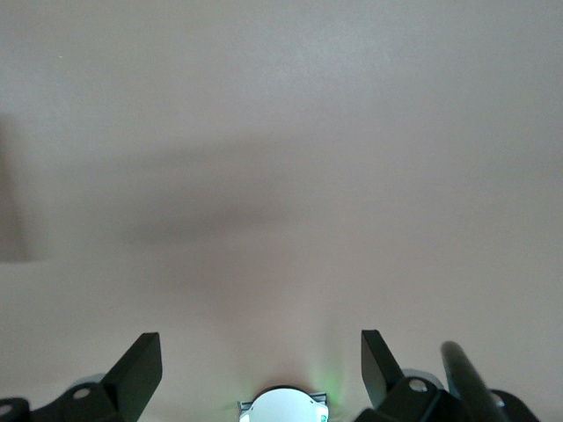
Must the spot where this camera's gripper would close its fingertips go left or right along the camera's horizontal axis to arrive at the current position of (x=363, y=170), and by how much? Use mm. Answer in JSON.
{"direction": "right", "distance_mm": 143}

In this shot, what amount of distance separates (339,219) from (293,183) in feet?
0.34

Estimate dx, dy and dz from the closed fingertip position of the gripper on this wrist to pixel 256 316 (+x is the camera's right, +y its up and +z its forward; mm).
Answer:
(-41, -140, 487)

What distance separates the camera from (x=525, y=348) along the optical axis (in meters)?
0.68

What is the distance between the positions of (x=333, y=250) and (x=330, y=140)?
193 mm

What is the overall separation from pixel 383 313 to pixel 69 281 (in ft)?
1.93

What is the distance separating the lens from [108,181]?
561 millimetres

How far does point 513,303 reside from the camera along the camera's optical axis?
64.9cm

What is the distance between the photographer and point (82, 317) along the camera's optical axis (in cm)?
64.7

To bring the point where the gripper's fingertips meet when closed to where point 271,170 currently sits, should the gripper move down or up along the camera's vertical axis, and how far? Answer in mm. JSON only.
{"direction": "up", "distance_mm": 129}

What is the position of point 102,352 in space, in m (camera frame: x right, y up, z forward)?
(-0.362, -0.279, 0.673)

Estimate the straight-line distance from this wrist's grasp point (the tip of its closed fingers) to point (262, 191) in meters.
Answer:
0.42

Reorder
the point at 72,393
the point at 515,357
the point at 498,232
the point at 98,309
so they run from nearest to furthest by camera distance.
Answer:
the point at 72,393 → the point at 498,232 → the point at 98,309 → the point at 515,357

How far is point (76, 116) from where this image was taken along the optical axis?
527 millimetres

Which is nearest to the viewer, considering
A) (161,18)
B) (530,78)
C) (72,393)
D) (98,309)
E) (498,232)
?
(72,393)

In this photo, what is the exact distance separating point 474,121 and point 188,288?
566 mm

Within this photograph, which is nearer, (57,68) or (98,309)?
(57,68)

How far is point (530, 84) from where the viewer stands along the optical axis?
1.708 feet

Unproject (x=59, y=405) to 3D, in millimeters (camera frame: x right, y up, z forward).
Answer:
(-66, -57, 99)

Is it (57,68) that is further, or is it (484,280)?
(484,280)

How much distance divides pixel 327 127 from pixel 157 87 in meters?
0.27

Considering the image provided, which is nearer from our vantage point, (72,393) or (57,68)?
(72,393)

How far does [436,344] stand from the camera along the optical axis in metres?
0.68

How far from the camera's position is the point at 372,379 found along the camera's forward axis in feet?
0.44

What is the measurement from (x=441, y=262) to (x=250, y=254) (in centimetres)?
34.7

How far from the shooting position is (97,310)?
25.27 inches

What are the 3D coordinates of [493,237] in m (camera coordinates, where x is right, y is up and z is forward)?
(0.374, -0.046, 0.604)
